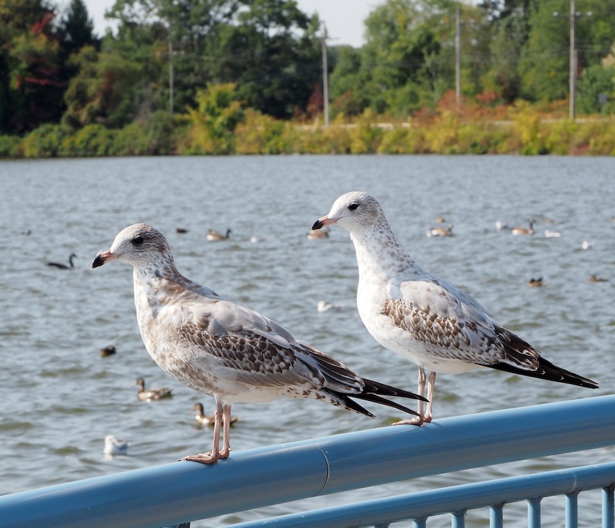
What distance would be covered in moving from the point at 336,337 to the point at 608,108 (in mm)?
50413

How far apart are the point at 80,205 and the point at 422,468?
33.8 m

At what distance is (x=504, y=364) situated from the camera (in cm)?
324

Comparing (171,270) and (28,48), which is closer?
(171,270)

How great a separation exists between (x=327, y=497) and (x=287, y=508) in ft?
0.93

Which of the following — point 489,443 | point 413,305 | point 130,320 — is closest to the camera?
point 489,443

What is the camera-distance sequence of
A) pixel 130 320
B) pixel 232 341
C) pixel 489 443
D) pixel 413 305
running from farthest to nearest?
pixel 130 320 > pixel 413 305 > pixel 232 341 > pixel 489 443

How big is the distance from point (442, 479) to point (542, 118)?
2104 inches

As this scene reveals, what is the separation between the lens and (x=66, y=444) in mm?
10205

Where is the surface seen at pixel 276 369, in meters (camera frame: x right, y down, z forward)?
(-0.07, 0.23, 2.65)

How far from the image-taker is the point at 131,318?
16.2 meters

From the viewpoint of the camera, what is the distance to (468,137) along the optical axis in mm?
59418

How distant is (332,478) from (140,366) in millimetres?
11389

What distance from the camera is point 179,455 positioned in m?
9.76

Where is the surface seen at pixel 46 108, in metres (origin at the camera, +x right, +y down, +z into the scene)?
(-17.22, -10.25, 79.68)

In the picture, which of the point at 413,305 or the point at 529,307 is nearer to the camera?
the point at 413,305

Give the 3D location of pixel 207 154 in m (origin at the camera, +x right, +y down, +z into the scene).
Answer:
(-6.01, -6.57, 72.67)

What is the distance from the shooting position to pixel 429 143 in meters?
61.5

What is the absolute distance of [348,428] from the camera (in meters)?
10.5

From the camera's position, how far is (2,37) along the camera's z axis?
79.6m

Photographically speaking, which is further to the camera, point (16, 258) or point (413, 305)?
point (16, 258)

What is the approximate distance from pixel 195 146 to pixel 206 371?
71.4 meters

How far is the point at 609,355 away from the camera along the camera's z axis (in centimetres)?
1328
